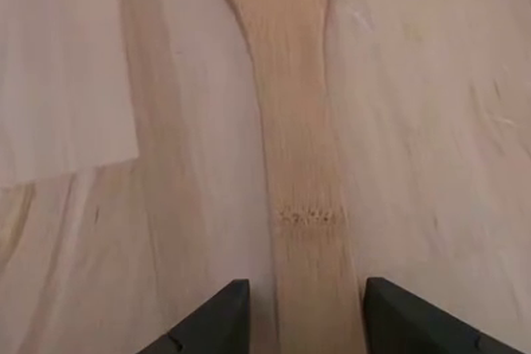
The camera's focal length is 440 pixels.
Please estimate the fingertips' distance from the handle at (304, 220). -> 1.9cm
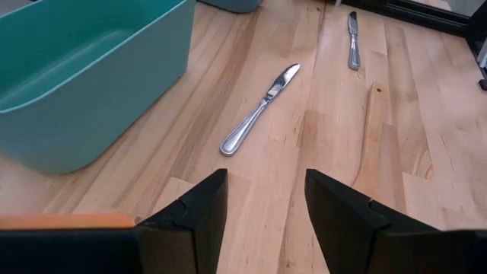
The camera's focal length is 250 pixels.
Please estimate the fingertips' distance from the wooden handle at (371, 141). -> 28.2cm
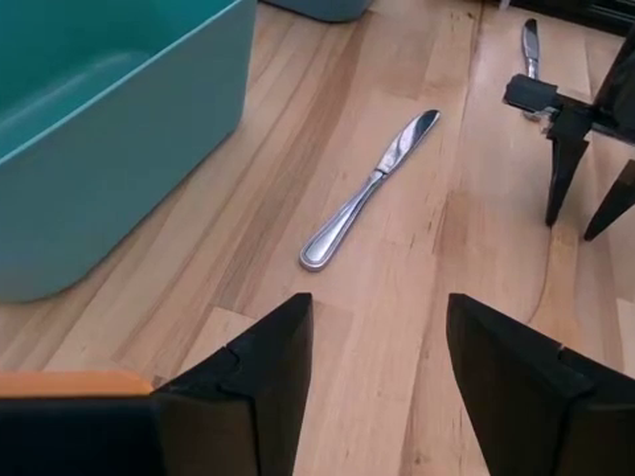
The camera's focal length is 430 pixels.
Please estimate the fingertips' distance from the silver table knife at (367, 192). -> 23.3cm
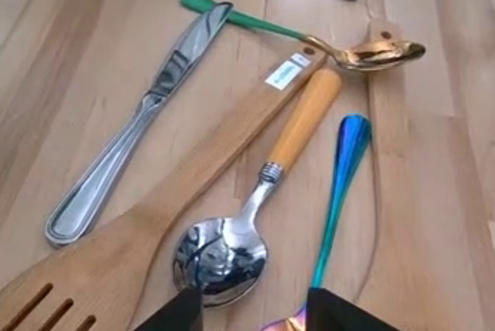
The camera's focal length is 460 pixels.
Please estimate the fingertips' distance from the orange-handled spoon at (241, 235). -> 11.1cm
